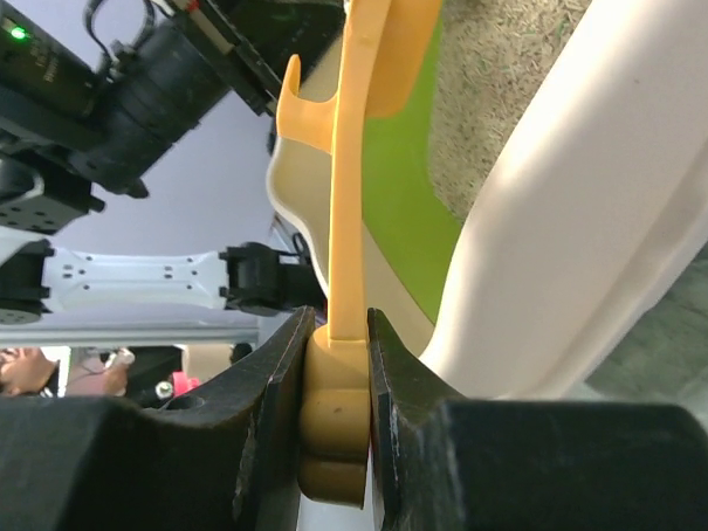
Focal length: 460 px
Operator: Give me the depth of the point at (242, 476). Answer in meters.
Robot: approximately 0.066 m
Operator: Estimate how far from the lens the point at (535, 371) is. Answer in meters.
Robot: approximately 0.177 m
Operator: From this vantage point, how far off is the point at (1, 253) in meters?
Robot: approximately 0.395 m
Operator: I'm trying to figure out if the point at (489, 365) or the point at (548, 61) is closer to the camera. Which?
Robot: the point at (489, 365)
Operator: Estimate, in the real 3D scene, the distance from the point at (242, 476) to the point at (548, 61). Answer in meters.
Robot: approximately 0.275 m
Operator: What depth would a depth sensor at the camera report for the point at (571, 261) in meters?
Robot: approximately 0.139 m
Operator: How far does the point at (480, 372) lie from the point of view of this shot in meters?
Robot: approximately 0.173 m
